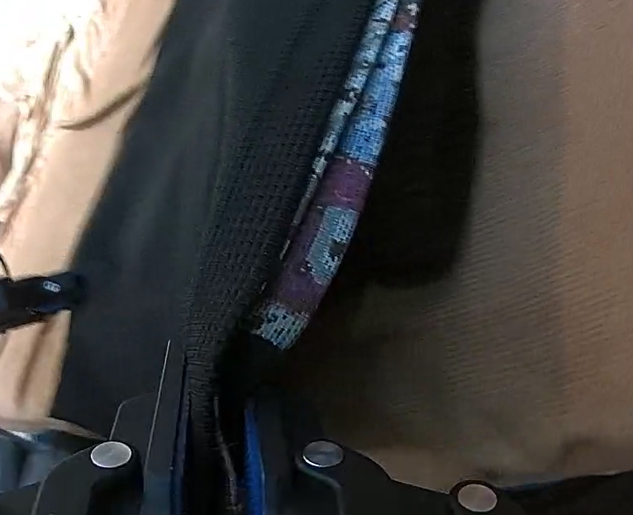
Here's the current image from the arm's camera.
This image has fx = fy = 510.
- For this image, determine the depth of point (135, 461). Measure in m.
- 0.07m.
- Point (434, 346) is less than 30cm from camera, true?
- Yes.
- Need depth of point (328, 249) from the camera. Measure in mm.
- 119mm.
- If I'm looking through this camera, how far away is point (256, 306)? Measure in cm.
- 11cm.
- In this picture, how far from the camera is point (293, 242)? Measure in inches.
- 5in.
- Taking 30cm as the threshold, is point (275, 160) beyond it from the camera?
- No.
